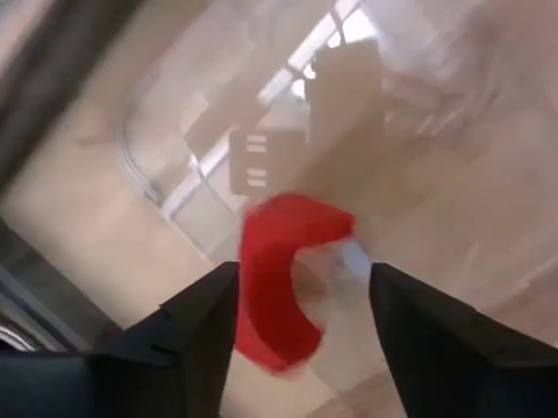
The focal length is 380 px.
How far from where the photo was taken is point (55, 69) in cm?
15.1

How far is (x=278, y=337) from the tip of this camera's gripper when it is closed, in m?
0.026

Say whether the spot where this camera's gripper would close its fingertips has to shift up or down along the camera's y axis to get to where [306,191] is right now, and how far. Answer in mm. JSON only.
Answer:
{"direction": "up", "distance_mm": 28}

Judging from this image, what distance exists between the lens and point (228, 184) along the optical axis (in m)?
0.168

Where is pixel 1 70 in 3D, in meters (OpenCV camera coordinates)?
(-0.107, -0.054, 0.142)

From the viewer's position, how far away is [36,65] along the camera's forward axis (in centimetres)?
14.7

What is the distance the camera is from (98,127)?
16.7 centimetres

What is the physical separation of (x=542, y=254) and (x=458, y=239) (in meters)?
0.034

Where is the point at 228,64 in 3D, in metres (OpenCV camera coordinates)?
(-0.020, -0.058, 0.151)

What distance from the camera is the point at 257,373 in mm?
198

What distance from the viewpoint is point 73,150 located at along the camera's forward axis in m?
0.172

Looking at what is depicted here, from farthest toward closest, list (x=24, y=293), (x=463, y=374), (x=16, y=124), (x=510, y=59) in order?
(x=24, y=293), (x=16, y=124), (x=510, y=59), (x=463, y=374)

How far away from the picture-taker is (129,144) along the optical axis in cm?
16.8

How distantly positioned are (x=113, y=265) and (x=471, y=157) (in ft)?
0.567

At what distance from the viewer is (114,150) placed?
170 millimetres

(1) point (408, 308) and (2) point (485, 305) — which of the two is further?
(2) point (485, 305)

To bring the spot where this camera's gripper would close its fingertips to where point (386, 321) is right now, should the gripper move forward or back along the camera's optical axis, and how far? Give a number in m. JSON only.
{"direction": "back", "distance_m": 0.019}

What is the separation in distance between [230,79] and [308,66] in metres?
0.032

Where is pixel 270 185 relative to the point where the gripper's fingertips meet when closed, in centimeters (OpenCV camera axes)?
(-1.2, -3.0, 5.5)

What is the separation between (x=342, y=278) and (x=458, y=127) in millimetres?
80

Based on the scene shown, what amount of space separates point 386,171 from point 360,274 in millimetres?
49

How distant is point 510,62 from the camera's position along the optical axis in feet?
0.453

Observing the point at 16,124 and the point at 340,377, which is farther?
the point at 340,377

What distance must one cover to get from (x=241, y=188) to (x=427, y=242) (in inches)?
3.31

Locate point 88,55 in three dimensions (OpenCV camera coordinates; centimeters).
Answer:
(-7.9, -6.4, 15.4)

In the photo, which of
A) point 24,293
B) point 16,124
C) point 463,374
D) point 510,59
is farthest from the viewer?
point 24,293
